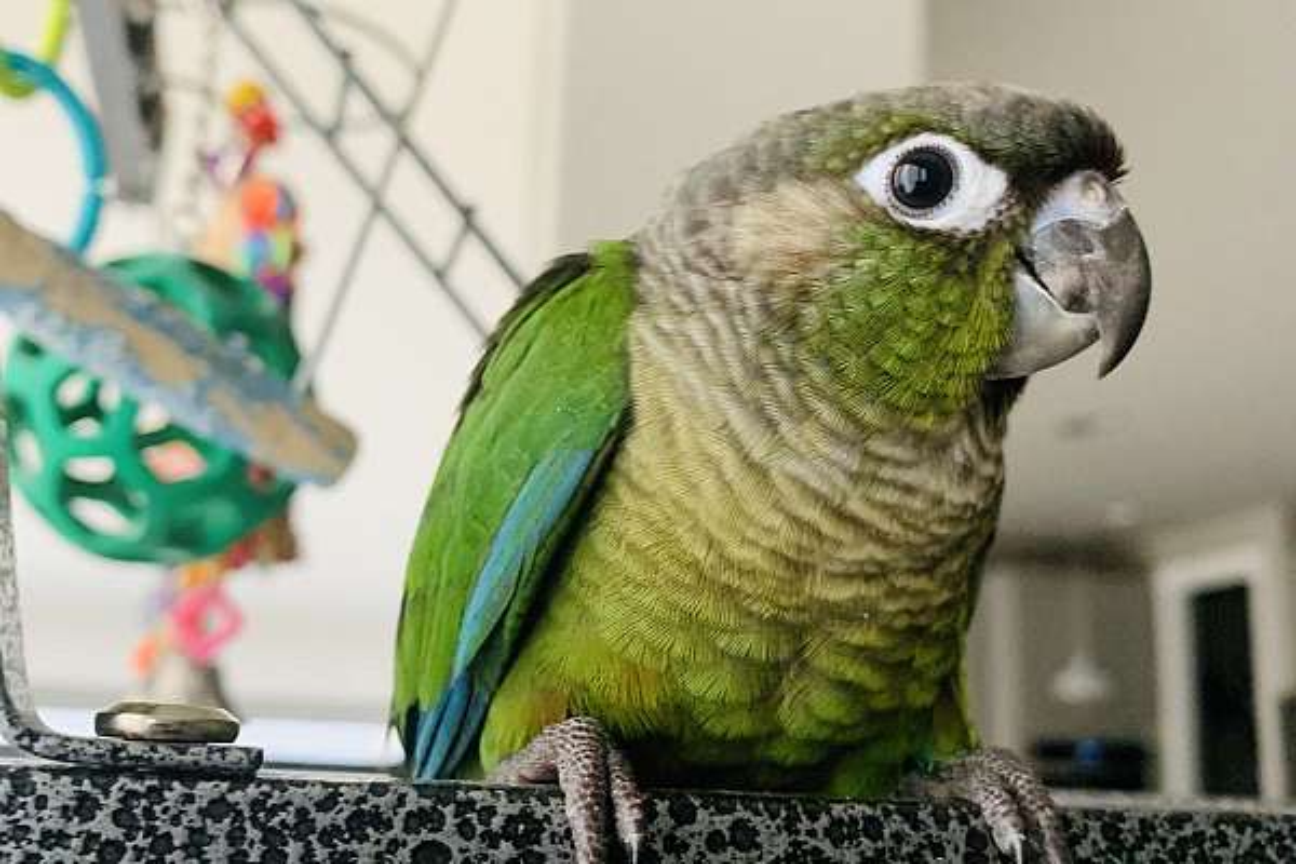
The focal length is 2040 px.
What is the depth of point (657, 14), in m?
0.544
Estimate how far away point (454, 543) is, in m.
0.374
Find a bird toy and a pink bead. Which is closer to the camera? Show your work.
Bird toy: at (264, 264), depth ≈ 53.1 cm
Pink bead: at (204, 621), depth ≈ 64.3 cm
Compare the depths: 53.1 < 64.3
Closer to the camera: bird toy
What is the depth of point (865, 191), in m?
0.360
